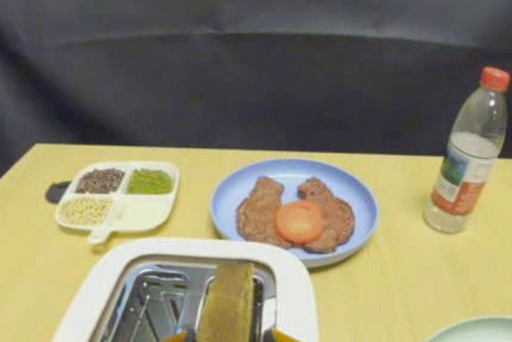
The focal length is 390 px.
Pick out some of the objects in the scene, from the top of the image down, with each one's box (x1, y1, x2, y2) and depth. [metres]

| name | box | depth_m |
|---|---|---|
| clear plastic bottle | [424, 67, 510, 234] | 0.379 |
| blue plate | [209, 158, 379, 269] | 0.556 |
| white divided tray | [54, 161, 179, 232] | 0.479 |
| brown meat patty | [237, 176, 291, 248] | 0.472 |
| brown meat patty | [298, 177, 355, 254] | 0.463 |
| red tomato slice | [275, 200, 325, 244] | 0.447 |

